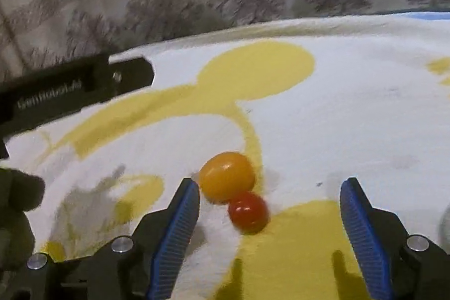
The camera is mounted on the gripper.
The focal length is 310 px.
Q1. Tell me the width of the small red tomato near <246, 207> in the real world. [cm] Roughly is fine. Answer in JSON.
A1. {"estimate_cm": 3}

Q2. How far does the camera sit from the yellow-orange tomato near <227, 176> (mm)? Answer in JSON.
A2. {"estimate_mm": 220}

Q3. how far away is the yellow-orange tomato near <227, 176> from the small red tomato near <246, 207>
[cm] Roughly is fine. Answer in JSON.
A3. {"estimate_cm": 3}

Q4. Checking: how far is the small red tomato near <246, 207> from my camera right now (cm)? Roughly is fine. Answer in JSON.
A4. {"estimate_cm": 20}

